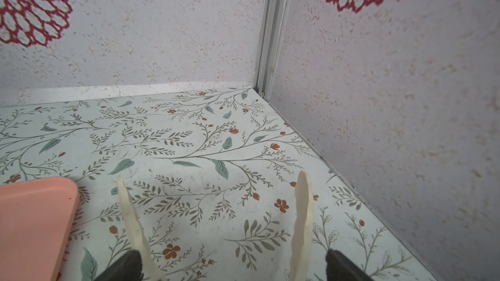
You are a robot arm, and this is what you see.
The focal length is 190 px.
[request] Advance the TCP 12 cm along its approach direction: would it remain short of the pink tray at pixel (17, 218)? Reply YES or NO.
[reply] NO
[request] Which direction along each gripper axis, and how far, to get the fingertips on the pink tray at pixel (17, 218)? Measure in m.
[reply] 0.212 left, then 0.052 down, then 0.082 forward
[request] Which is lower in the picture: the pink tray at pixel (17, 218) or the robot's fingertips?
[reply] the robot's fingertips
